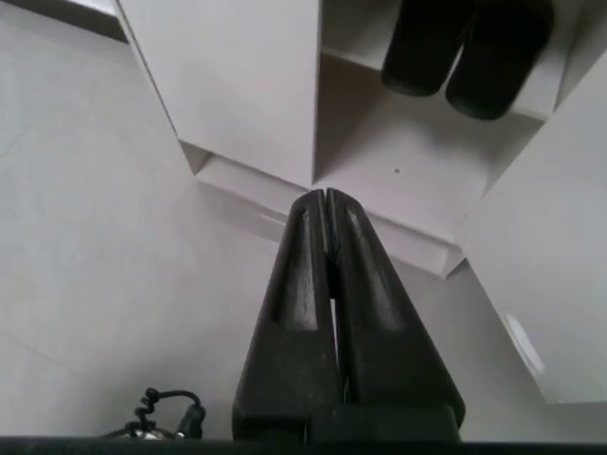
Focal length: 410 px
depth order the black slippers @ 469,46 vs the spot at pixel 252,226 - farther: the spot at pixel 252,226
